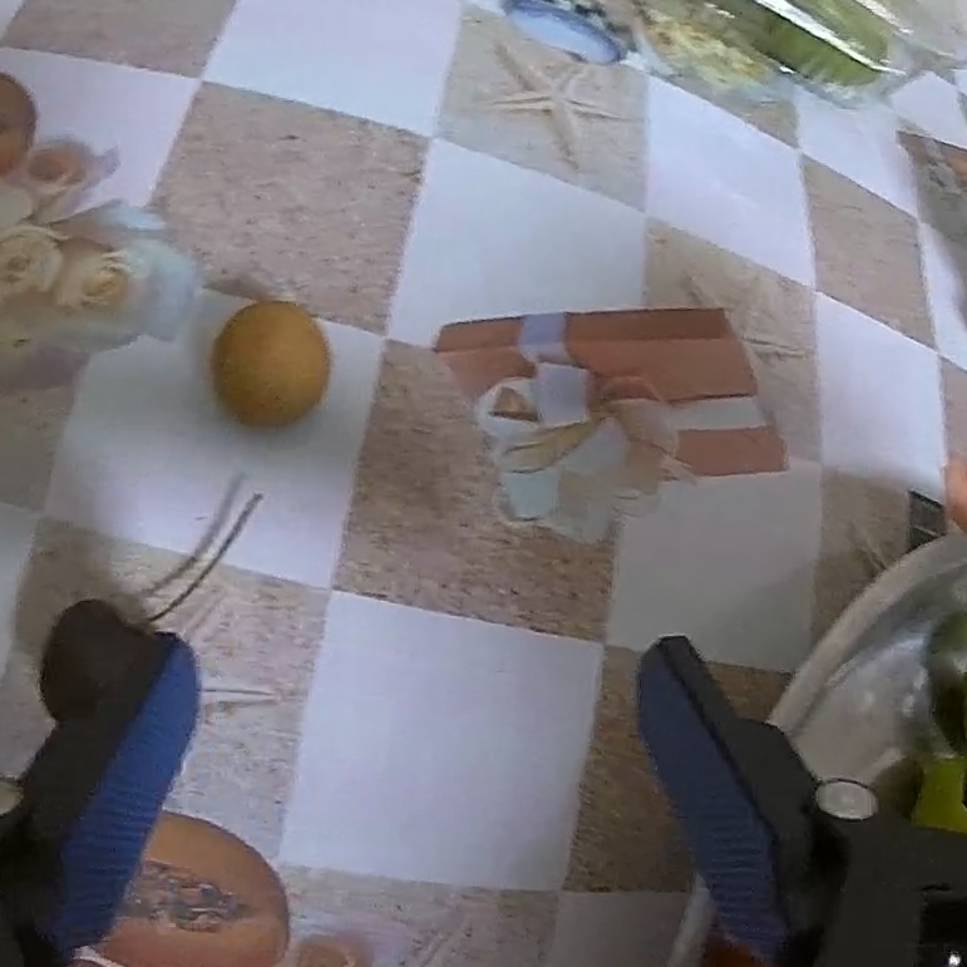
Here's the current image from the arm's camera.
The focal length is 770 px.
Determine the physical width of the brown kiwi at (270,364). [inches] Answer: 1.0in
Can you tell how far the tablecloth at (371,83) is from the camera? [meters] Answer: 0.204m
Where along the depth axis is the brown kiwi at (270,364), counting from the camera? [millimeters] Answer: 155mm
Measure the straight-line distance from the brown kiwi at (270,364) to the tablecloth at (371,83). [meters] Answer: 0.101m
